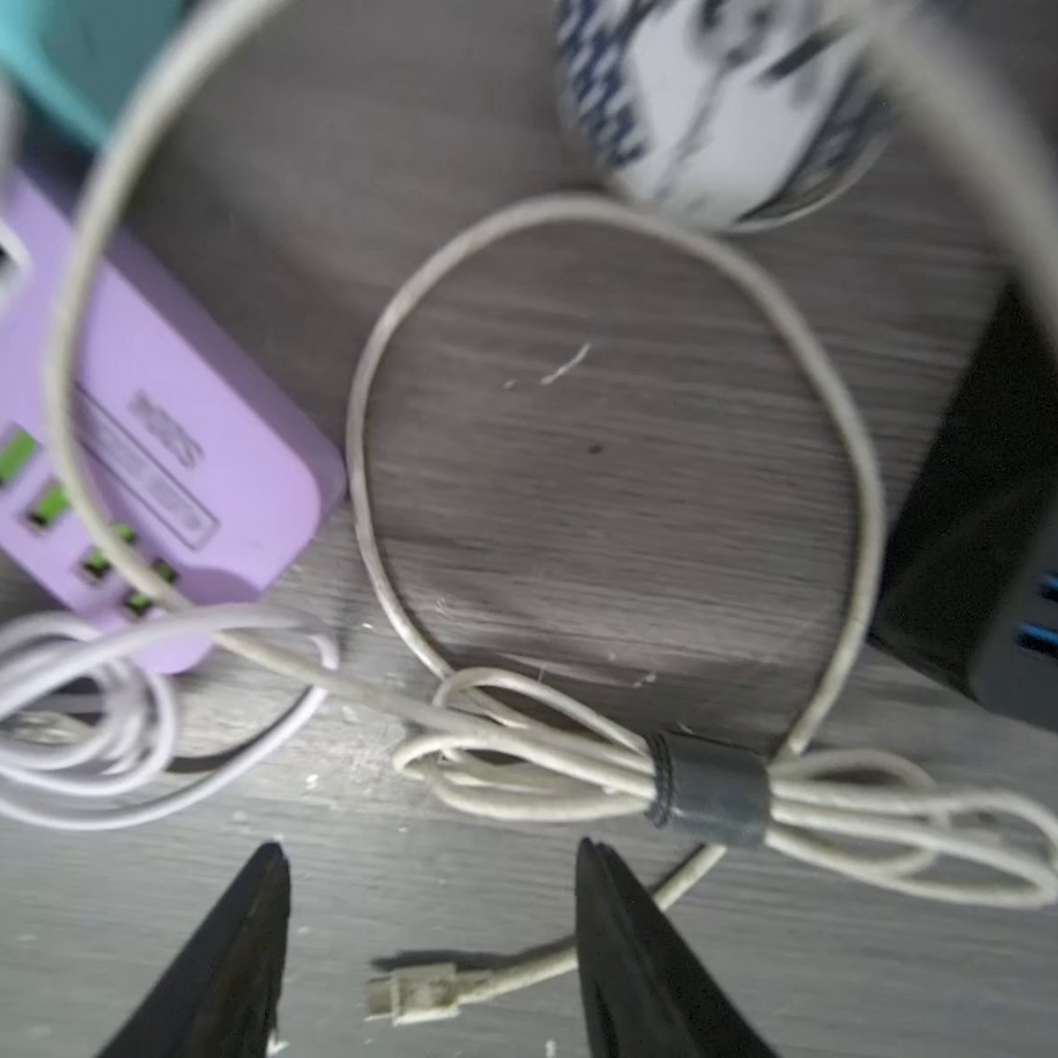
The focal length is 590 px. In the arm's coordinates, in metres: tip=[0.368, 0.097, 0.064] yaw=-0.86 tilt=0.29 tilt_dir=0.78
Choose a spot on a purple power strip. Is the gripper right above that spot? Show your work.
Purple power strip: pixel (219, 472)
Spot straight below the gripper: (450, 756)
Error right in the image ≈ -0.040 m
Error up in the image ≈ 0.058 m
Image right, in the arm's axes = (cos(yaw), sin(yaw)) = (cos(-0.86), sin(-0.86)) = (0.652, -0.758)
Image up, in the arm's axes = (-sin(yaw), cos(yaw)) = (0.758, 0.652)
Move = error right × image right + error up × image up = -0.040 × (0.652, -0.758) + 0.058 × (0.758, 0.652) = (0.018, 0.068) m
New position = tip + move = (0.368, 0.097) + (0.018, 0.068) = (0.386, 0.165) m
Length of the move = √(0.018² + 0.068²) = 0.070 m
Lined up (within 0.02 m)? 0.070 ≥ 0.02, so no
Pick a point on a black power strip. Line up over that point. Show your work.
Black power strip: pixel (1017, 611)
Spot straight below the gripper: (450, 756)
Error right in the image ≈ 0.103 m
Error up in the image ≈ 0.035 m
Image right, in the arm's axes = (cos(yaw), sin(yaw)) = (cos(-0.86), sin(-0.86)) = (0.652, -0.758)
Image up, in the arm's axes = (-sin(yaw), cos(yaw)) = (0.758, 0.652)
Move = error right × image right + error up × image up = 0.103 × (0.652, -0.758) + 0.035 × (0.758, 0.652) = (0.094, -0.055) m
New position = tip + move = (0.368, 0.097) + (0.094, -0.055) = (0.462, 0.042) m
Length of the move = √(0.094² + (-0.055)²) = 0.109 m
Lined up to begin with (within 0.02 m)? 0.109 ≥ 0.02, so no
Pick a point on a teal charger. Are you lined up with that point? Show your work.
Teal charger: pixel (71, 49)
Spot straight below the gripper: (450, 756)
Error right in the image ≈ -0.058 m
Error up in the image ≈ 0.117 m
Image right, in the arm's axes = (cos(yaw), sin(yaw)) = (cos(-0.86), sin(-0.86)) = (0.652, -0.758)
Image up, in the arm's axes = (-sin(yaw), cos(yaw)) = (0.758, 0.652)
Move = error right × image right + error up × image up = -0.058 × (0.652, -0.758) + 0.117 × (0.758, 0.652) = (0.051, 0.120) m
New position = tip + move = (0.368, 0.097) + (0.051, 0.120) = (0.419, 0.217) m
Length of the move = √(0.051² + 0.120²) = 0.130 m
Lined up (within 0.02 m)? 0.130 ≥ 0.02, so no
